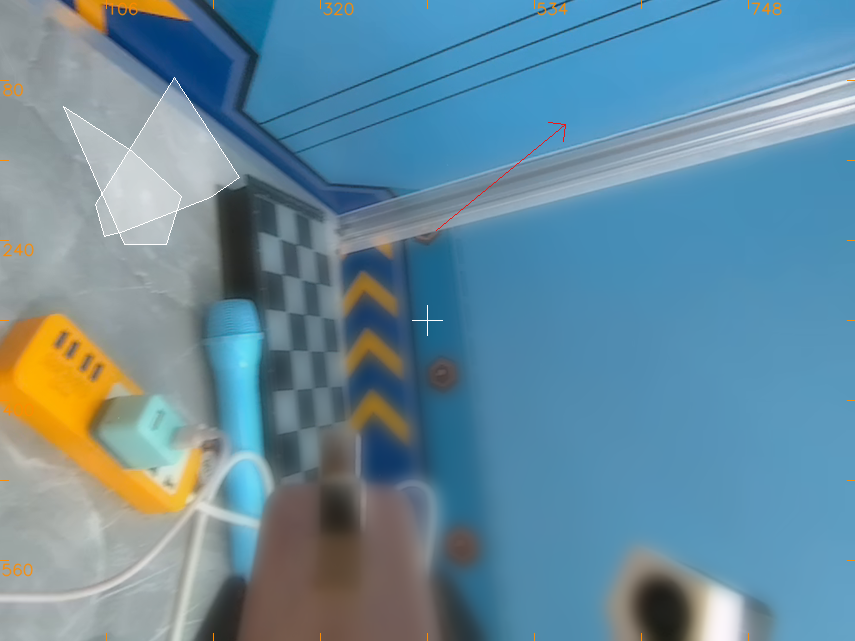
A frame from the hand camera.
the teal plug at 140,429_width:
5.0 centimetres
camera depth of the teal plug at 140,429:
33.6 centimetres
